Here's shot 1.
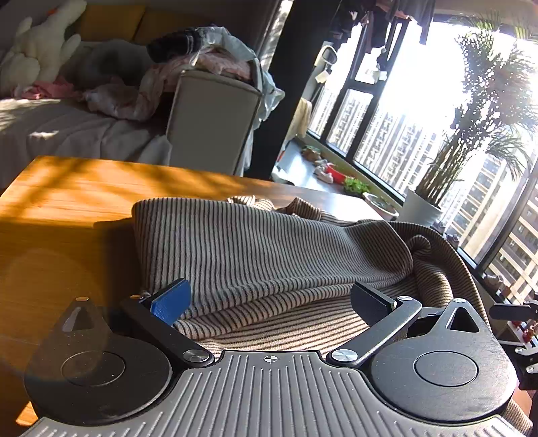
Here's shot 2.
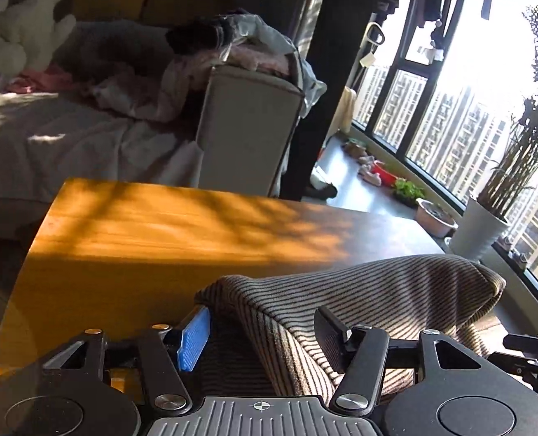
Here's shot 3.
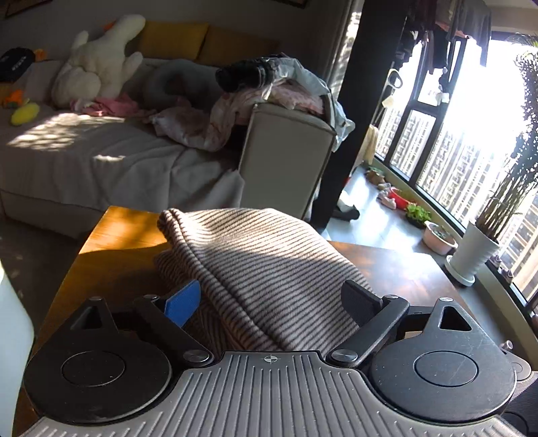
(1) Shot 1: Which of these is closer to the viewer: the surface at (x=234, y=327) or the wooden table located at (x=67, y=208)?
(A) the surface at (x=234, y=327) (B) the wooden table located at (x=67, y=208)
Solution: (A)
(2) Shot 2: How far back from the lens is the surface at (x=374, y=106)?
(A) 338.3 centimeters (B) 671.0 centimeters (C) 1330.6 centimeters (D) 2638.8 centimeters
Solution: (A)
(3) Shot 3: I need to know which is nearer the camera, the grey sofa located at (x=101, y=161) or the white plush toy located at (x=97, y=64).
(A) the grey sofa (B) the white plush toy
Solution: (A)
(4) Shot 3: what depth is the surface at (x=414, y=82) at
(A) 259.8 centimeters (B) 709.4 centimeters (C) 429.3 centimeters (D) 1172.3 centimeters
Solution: (A)
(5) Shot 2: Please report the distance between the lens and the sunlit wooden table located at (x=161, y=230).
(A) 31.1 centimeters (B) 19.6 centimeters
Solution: (A)
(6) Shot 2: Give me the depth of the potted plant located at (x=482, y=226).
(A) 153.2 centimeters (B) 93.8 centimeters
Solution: (A)
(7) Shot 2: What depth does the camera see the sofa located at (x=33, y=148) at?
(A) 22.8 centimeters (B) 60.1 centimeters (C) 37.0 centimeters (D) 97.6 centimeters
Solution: (B)
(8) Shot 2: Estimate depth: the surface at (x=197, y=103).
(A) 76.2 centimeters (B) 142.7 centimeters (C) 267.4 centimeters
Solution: (A)
